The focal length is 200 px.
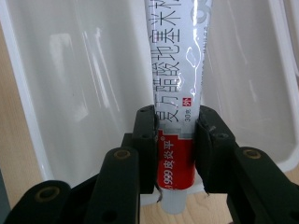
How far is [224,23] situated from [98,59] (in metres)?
0.165

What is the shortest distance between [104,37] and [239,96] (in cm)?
18.7

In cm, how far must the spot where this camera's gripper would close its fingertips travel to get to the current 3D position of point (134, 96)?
15.3

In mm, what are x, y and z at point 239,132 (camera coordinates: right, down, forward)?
(116, 27, 256)

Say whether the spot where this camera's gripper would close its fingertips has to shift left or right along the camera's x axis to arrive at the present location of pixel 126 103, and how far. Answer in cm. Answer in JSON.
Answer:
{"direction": "left", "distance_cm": 4.3}

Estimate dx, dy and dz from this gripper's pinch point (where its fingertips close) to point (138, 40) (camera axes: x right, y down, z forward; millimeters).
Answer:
(-27, -96, 144)

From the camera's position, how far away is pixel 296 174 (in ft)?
0.839

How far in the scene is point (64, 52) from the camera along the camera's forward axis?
0.821ft

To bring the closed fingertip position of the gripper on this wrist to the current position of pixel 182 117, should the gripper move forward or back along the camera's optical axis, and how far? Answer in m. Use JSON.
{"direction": "back", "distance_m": 0.023}

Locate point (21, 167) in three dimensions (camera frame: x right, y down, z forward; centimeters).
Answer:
(-16.6, 7.2, 27.0)

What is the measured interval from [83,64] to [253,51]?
0.213 metres

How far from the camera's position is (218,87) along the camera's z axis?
254 millimetres

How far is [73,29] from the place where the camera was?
0.256m

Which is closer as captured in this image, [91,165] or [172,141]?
[172,141]

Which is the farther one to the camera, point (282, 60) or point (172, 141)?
point (282, 60)

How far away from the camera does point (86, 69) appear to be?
0.256 m

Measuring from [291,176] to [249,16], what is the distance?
0.213m

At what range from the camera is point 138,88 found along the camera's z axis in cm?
25.9

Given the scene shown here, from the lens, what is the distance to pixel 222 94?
25.4cm

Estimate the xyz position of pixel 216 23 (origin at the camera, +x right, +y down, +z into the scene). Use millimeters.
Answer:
(84, -112, 250)

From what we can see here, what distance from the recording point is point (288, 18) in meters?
0.251

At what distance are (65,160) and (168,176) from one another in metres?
0.191

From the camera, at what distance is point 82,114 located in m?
0.255

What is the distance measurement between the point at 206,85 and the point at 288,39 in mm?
118
